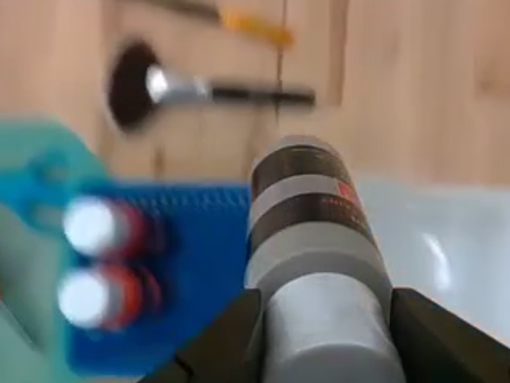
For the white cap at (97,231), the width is 1.3 in.
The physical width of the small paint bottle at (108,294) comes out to 1.4 in.
